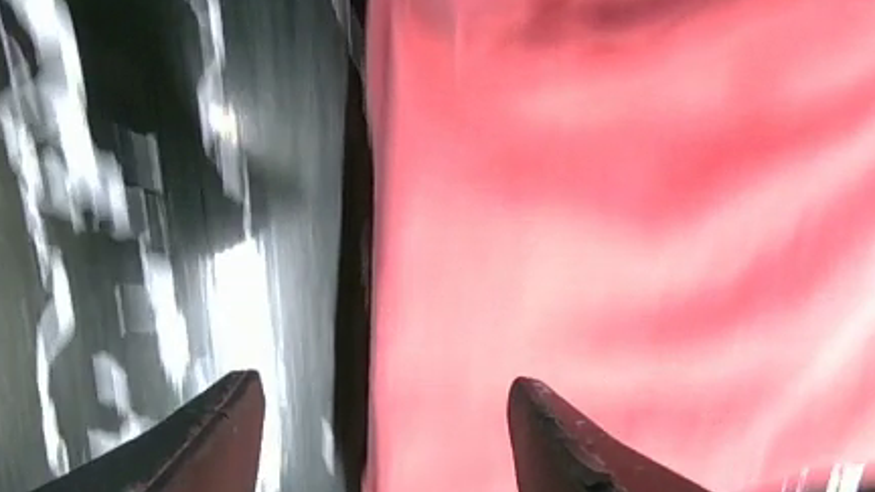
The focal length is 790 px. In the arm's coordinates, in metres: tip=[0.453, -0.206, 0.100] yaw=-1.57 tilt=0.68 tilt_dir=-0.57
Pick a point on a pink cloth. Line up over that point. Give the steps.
Pink cloth: at (705, 71)
Where the gripper would land: (267, 276)
Offset right in the picture ≈ 0.136 m
Offset up in the picture ≈ 0.057 m
Picture right, in the arm's axes = (cos(yaw), sin(yaw)) = (cos(-1.57), sin(-1.57)) = (0.001, -1.000)
Picture up, in the arm's axes = (-sin(yaw), cos(yaw)) = (1.000, 0.001)
Move = offset right × picture right + offset up × picture up = 0.136 × (0.001, -1.000) + 0.057 × (1.000, 0.001) = (0.057, -0.136) m
Goal = tip + move = (0.453, -0.206) + (0.057, -0.136) = (0.510, -0.342) m
Distance to move = √(0.057² + (-0.136)²) = 0.147 m
Lined up before the move (within 0.02 m)? 0.147 ≥ 0.02, so no
